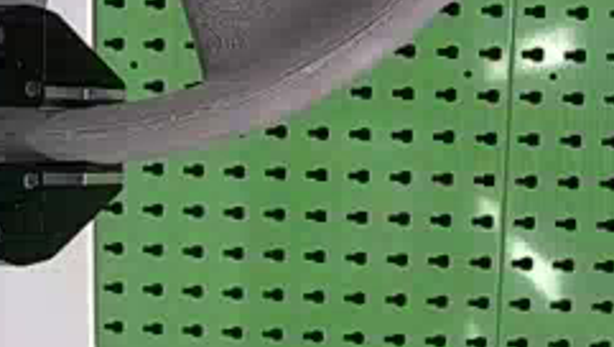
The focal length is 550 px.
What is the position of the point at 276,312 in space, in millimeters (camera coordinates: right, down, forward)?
(-36, 170, 694)

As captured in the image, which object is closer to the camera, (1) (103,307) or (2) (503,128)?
(2) (503,128)

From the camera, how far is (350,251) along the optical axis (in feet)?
2.214

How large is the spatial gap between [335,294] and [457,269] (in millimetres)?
152

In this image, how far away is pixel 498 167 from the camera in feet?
2.108

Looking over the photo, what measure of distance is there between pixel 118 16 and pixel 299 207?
317 mm

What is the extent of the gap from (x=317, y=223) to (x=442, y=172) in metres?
0.162

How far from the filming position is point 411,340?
681 mm

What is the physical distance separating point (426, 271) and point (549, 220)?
0.520 ft

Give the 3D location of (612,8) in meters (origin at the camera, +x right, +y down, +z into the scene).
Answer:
(0.357, -0.191, 0.604)

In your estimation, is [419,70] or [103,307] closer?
[419,70]

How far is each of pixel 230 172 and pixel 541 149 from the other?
37.4 centimetres

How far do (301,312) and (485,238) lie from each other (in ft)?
0.790

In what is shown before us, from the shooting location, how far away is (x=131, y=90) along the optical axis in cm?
67.4

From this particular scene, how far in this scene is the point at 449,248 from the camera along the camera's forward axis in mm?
661

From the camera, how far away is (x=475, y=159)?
64.4 cm

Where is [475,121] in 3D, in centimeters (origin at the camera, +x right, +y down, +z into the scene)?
(20.0, -6.2, 63.8)

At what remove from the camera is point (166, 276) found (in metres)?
0.702

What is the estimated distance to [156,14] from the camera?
2.164ft

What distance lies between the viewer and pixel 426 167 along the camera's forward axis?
651 mm
